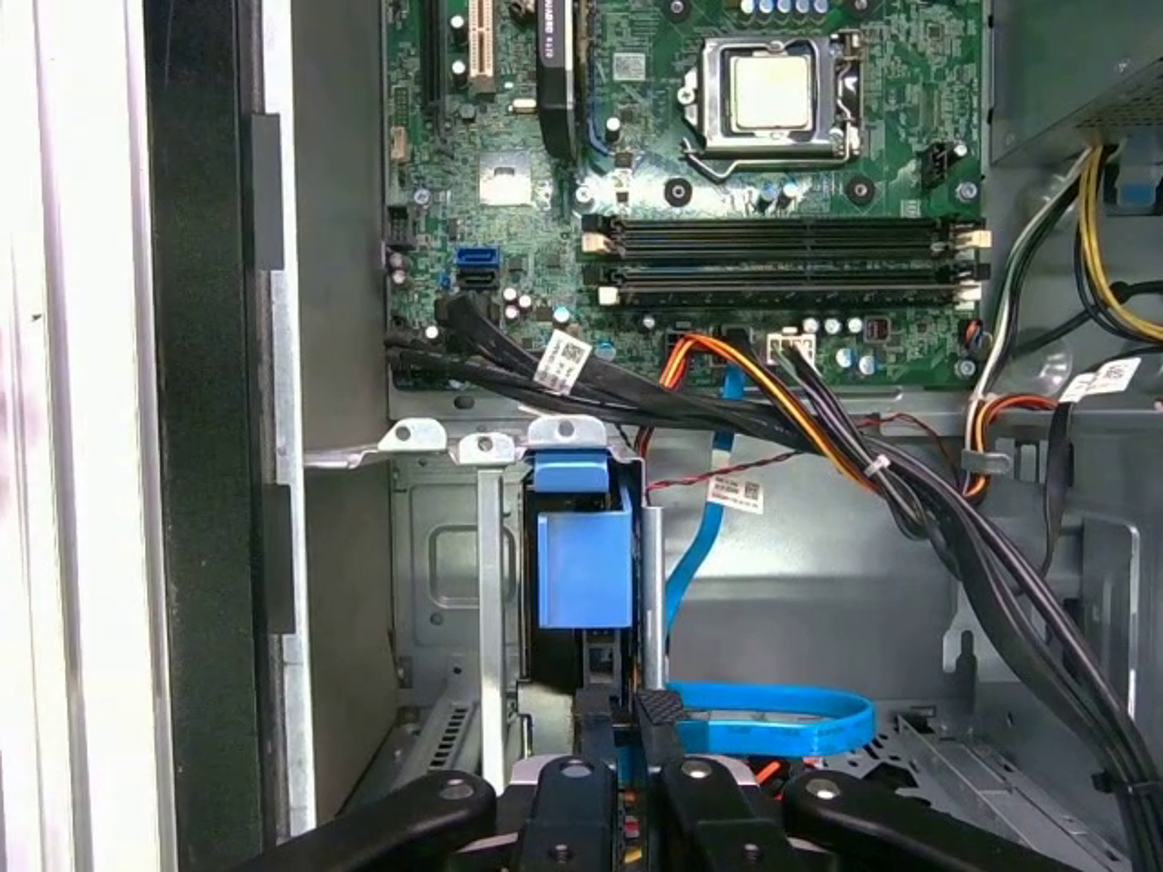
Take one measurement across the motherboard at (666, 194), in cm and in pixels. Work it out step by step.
Actual span ~ 24.5 cm
Opposite edges: (386, 194), (980, 194)
Apparent span = 980 - 386 = 594 px
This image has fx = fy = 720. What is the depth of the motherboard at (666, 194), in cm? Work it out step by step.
Depth = focal length * actual span / apparent span = 720 * 24.5 / 594 = 29.7 cm
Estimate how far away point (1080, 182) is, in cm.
28.2
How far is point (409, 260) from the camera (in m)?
0.30
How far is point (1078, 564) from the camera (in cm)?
29.5
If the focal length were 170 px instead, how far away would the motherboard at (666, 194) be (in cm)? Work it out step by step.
Depth = focal length * actual span / apparent span = 170 * 24.5 / 594 = 7.0 cm
